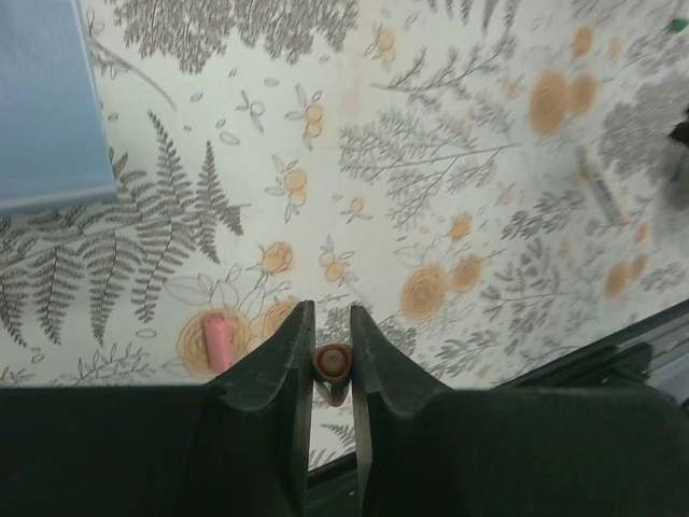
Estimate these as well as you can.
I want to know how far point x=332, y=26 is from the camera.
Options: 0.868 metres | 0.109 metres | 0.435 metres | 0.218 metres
0.218 metres
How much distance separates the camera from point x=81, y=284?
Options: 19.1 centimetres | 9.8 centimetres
19.1 centimetres
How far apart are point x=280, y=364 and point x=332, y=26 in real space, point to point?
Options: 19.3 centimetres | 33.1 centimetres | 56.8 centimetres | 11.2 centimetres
19.3 centimetres
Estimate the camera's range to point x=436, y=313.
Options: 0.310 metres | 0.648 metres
0.310 metres
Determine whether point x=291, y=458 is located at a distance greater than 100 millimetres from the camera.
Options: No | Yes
No
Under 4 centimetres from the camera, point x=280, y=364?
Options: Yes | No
No
